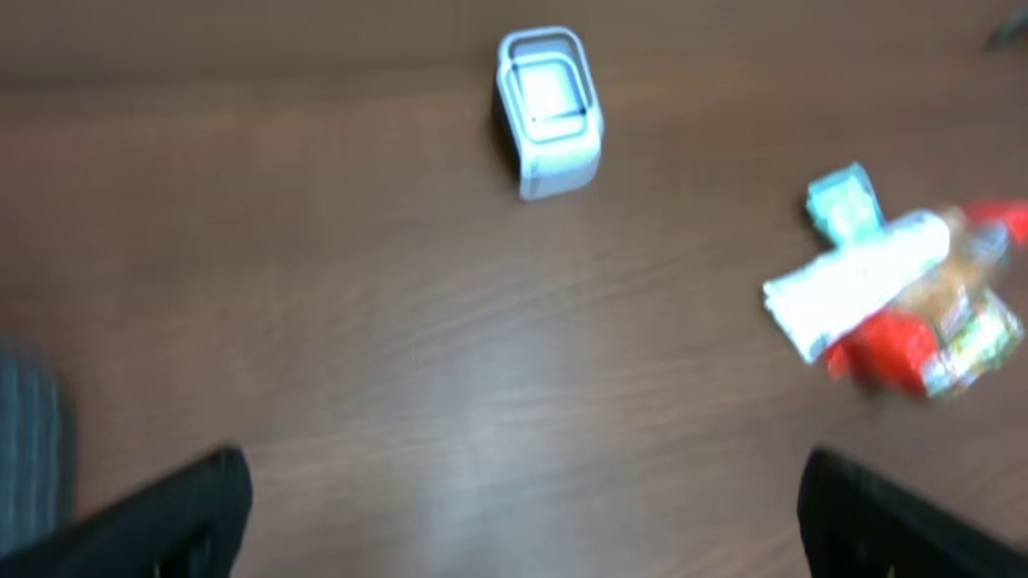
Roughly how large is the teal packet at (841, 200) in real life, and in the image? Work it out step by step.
Physical size ≈ 8.3 cm
Edges: (830, 175), (858, 240)
Apparent size = √((858 − 830)² + (240 − 175)²) = 71 px
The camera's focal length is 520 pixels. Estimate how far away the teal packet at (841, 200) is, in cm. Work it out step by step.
Distance from the camera = focal length × physical size / apparent size = 520 × 8.3 / 71 = 60.8 cm
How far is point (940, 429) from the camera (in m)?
0.512
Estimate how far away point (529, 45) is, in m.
0.528
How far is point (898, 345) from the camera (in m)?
0.475
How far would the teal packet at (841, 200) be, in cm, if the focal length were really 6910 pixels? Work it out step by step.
Distance from the camera = focal length × physical size / apparent size = 6910 × 8.3 / 71 = 807.8 cm
